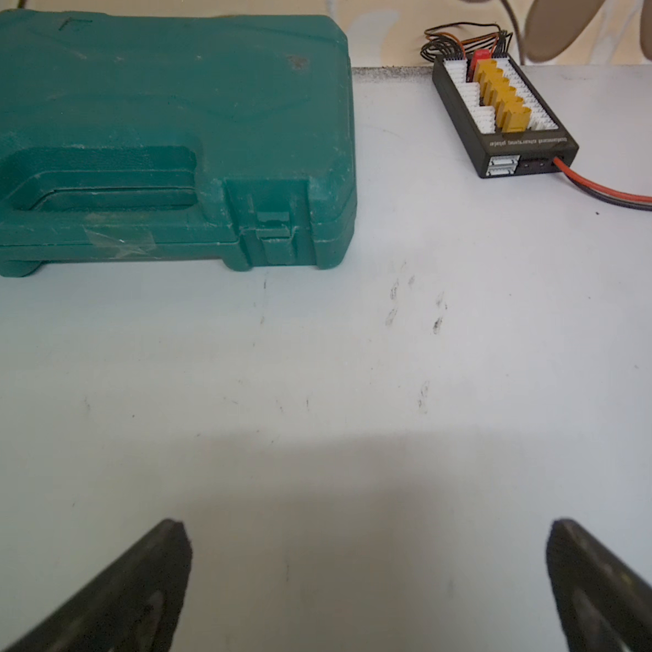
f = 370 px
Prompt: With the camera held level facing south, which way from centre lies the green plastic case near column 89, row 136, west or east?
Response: east

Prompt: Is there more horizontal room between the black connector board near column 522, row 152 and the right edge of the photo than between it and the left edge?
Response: no

